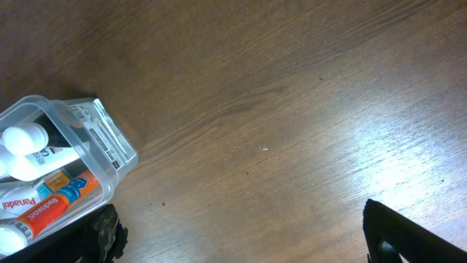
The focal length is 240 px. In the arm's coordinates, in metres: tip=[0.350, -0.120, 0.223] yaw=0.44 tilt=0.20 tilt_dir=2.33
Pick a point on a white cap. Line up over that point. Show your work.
White cap: pixel (25, 137)
Spot straight below the gripper: (243, 115)
Gap right in the image: about -0.204 m
Gap up in the image: about -0.004 m
Image right, in the arm's axes = (cos(yaw), sin(yaw)) = (cos(0.44), sin(0.44)) = (0.905, 0.426)
Image up, in the arm's axes = (-sin(yaw), cos(yaw)) = (-0.426, 0.905)
Move = gap right * image right + gap up * image up = -0.204 * (0.905, 0.426) + (-0.004) * (-0.426, 0.905) = (-0.183, -0.091) m
New position = tip + move = (0.350, -0.120) + (-0.183, -0.091) = (0.167, -0.211) m
Distance to move = sqrt((-0.183)^2 + (-0.091)^2) = 0.204 m
Lined up before moving (within 0.02 m)? 0.204 >= 0.02, so no
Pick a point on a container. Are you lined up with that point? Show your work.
Container: pixel (80, 117)
Spot straight below the gripper: (243, 115)
Gap right in the image: about -0.182 m
Gap up in the image: about 0.006 m
Image right, in the arm's axes = (cos(yaw), sin(yaw)) = (cos(0.44), sin(0.44)) = (0.905, 0.426)
Image up, in the arm's axes = (-sin(yaw), cos(yaw)) = (-0.426, 0.905)
Move = gap right * image right + gap up * image up = -0.182 * (0.905, 0.426) + 0.006 * (-0.426, 0.905) = (-0.167, -0.072) m
New position = tip + move = (0.350, -0.120) + (-0.167, -0.072) = (0.183, -0.192) m
Distance to move = sqrt((-0.167)^2 + (-0.072)^2) = 0.182 m
Lined up (within 0.02 m)? 0.182 >= 0.02, so no
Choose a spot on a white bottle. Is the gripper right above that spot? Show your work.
White bottle: pixel (28, 167)
Spot straight below the gripper: (243, 115)
Gap right in the image: about -0.225 m
Gap up in the image: about -0.042 m
Image right, in the arm's axes = (cos(yaw), sin(yaw)) = (cos(0.44), sin(0.44)) = (0.905, 0.426)
Image up, in the arm's axes = (-sin(yaw), cos(yaw)) = (-0.426, 0.905)
Move = gap right * image right + gap up * image up = -0.225 * (0.905, 0.426) + (-0.042) * (-0.426, 0.905) = (-0.186, -0.134) m
New position = tip + move = (0.350, -0.120) + (-0.186, -0.134) = (0.164, -0.254) m
Distance to move = sqrt((-0.186)^2 + (-0.134)^2) = 0.229 m
Lined up (within 0.02 m)? 0.229 >= 0.02, so no
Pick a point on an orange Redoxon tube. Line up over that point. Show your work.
Orange Redoxon tube: pixel (44, 212)
Spot straight below the gripper: (243, 115)
Gap right in the image: about -0.219 m
Gap up in the image: about -0.097 m
Image right, in the arm's axes = (cos(yaw), sin(yaw)) = (cos(0.44), sin(0.44)) = (0.905, 0.426)
Image up, in the arm's axes = (-sin(yaw), cos(yaw)) = (-0.426, 0.905)
Move = gap right * image right + gap up * image up = -0.219 * (0.905, 0.426) + (-0.097) * (-0.426, 0.905) = (-0.157, -0.181) m
New position = tip + move = (0.350, -0.120) + (-0.157, -0.181) = (0.193, -0.301) m
Distance to move = sqrt((-0.157)^2 + (-0.181)^2) = 0.240 m
Lined up before moving (within 0.02 m)? 0.240 >= 0.02, so no
